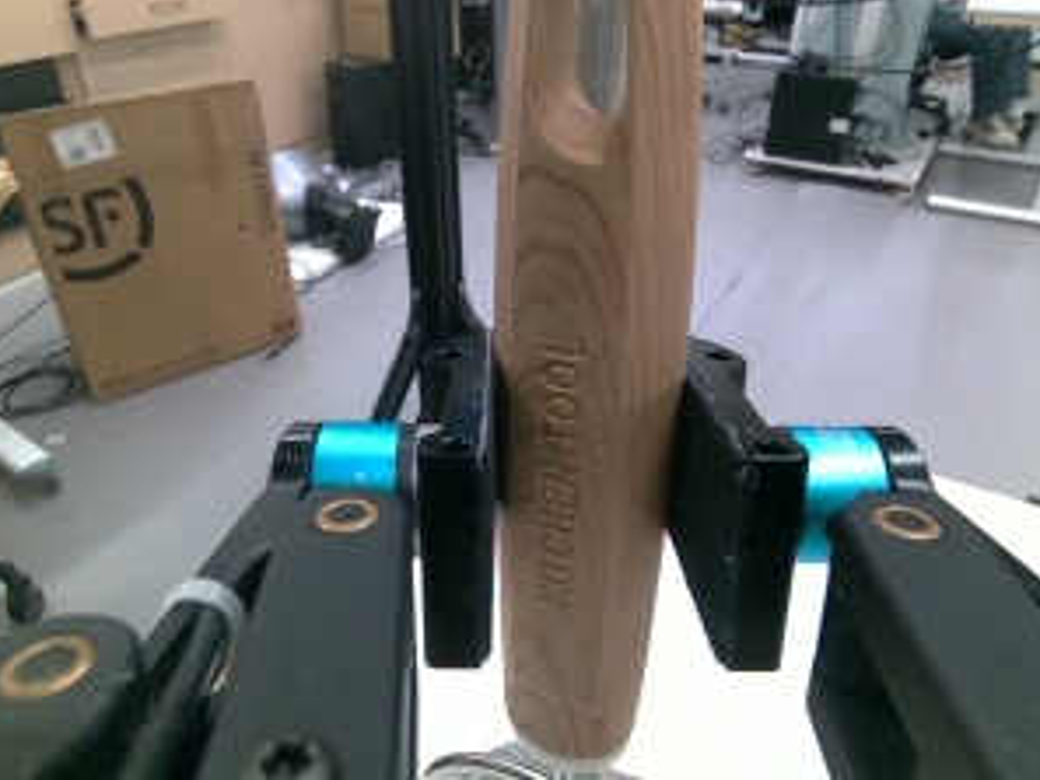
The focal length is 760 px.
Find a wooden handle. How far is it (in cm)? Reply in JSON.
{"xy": [600, 169], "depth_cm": 8.3}
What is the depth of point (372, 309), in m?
2.157
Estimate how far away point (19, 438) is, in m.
1.537
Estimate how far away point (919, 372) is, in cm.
187.9
